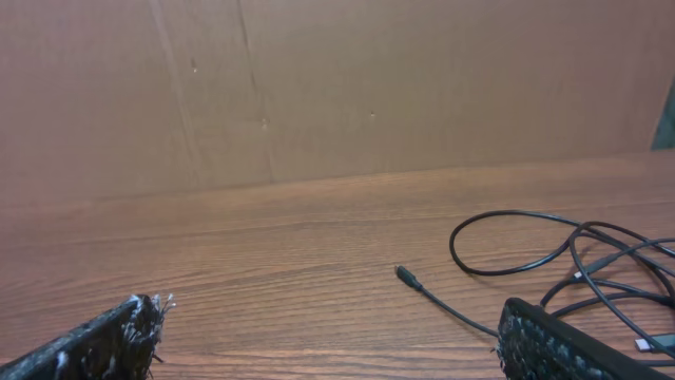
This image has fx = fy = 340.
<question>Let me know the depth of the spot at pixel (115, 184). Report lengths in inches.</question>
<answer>27.0 inches from the camera.</answer>
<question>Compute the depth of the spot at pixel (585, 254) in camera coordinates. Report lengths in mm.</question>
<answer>Roughly 370 millimeters from the viewpoint.</answer>
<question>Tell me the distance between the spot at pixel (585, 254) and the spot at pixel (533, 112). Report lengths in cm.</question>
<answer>I'd say 29.0 centimeters.</answer>
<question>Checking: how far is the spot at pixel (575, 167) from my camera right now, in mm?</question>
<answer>Looks like 561 millimeters.</answer>
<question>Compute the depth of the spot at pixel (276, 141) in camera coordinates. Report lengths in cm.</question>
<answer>Maybe 62.5 centimeters.</answer>
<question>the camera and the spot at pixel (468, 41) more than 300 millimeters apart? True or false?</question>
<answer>true</answer>
